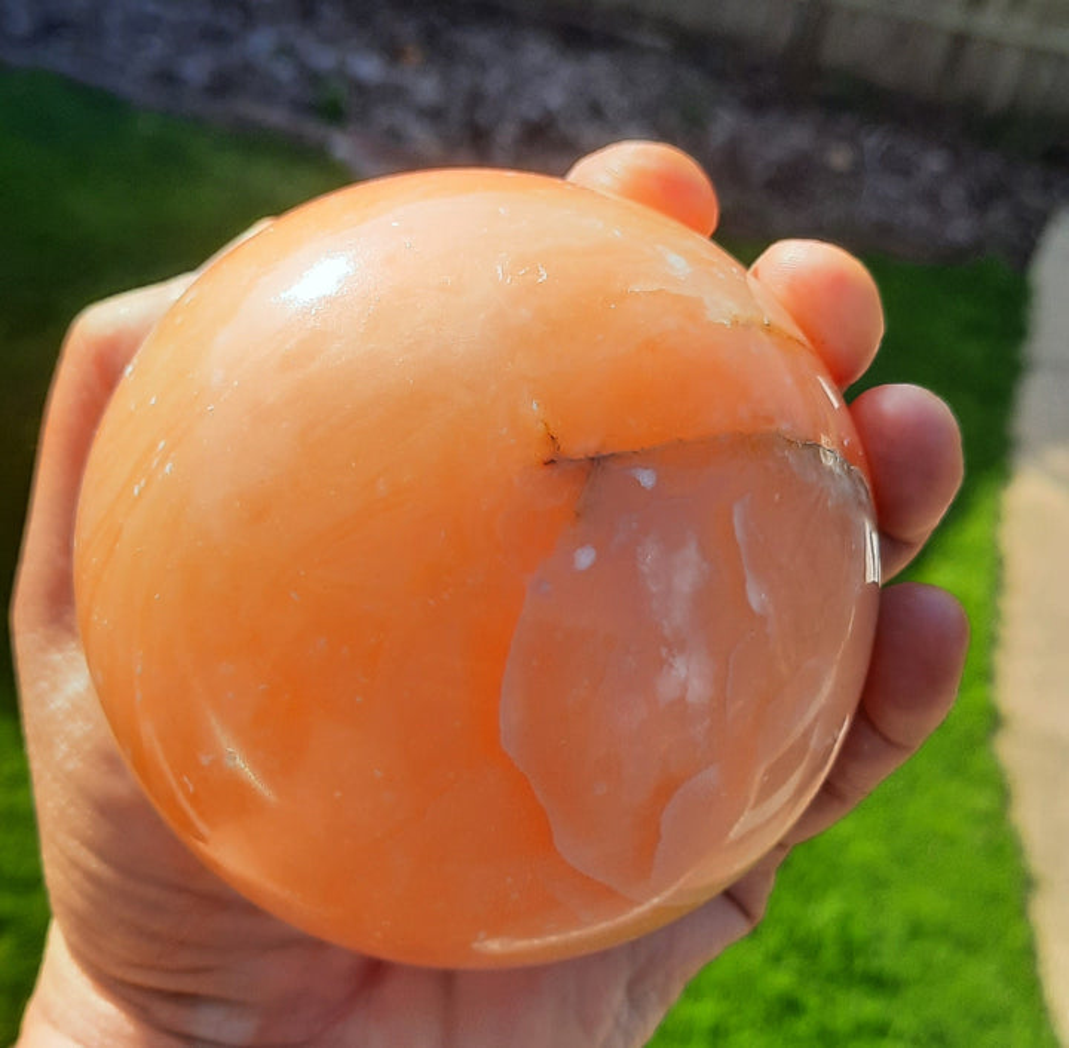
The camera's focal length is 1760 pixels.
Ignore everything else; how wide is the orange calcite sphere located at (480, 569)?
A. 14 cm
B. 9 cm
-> B. 9 cm
